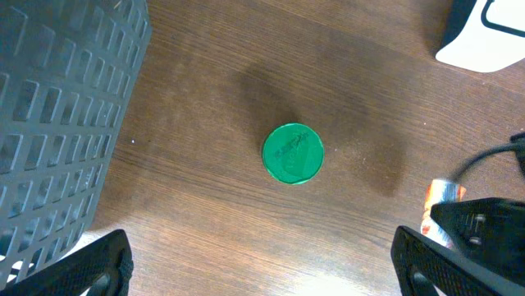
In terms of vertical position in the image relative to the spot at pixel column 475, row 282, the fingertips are further up.
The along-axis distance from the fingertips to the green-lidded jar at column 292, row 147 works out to 18.6 cm.
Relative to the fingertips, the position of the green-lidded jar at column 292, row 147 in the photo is higher.
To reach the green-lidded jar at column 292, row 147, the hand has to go right.
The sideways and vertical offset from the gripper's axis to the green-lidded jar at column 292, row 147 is 3.1 cm to the right and 5.2 cm down.
